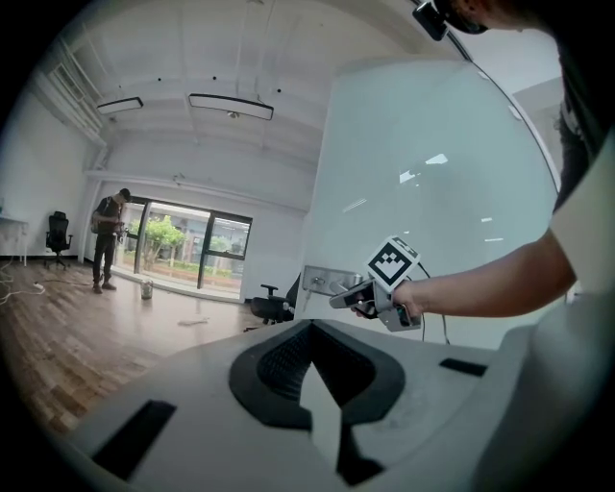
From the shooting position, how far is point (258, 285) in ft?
9.46

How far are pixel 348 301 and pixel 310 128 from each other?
297.7 centimetres

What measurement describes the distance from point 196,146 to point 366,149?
11.863ft

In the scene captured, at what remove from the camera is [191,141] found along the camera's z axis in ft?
7.56

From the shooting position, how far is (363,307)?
0.26m

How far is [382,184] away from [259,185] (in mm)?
2726

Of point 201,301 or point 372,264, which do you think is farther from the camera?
point 201,301

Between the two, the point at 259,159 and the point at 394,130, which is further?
the point at 259,159

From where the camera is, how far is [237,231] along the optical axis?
299.6cm

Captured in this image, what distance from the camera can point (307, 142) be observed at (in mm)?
2564

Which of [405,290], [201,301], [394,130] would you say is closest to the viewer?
[405,290]

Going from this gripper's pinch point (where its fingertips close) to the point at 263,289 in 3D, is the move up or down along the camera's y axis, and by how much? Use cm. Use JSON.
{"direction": "down", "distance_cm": 86.3}

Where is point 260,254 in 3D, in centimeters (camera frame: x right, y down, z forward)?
(-99.6, 16.6, 293.0)

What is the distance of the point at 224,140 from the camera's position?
2503mm

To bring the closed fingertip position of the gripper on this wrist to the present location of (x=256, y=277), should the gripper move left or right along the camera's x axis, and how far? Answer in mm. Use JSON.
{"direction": "left", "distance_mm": 1100}

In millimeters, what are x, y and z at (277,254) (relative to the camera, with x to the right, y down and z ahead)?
(-667, 169, 3022)

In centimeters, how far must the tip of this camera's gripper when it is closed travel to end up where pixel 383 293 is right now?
16.5

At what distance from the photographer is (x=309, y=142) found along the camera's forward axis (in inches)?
100.55

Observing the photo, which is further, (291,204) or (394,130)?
(291,204)

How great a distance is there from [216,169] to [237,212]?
3.424 ft

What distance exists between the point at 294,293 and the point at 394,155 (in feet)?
5.95

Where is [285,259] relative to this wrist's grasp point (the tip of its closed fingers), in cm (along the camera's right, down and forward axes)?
(-49.7, 24.1, 295.6)

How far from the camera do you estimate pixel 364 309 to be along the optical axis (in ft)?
0.85

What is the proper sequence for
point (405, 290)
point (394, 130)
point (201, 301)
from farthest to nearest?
1. point (201, 301)
2. point (394, 130)
3. point (405, 290)

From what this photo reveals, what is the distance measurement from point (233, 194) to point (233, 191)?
0.09m

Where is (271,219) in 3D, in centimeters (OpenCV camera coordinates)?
(-79.9, -57.3, 302.3)

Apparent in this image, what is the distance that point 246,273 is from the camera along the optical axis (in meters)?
2.83
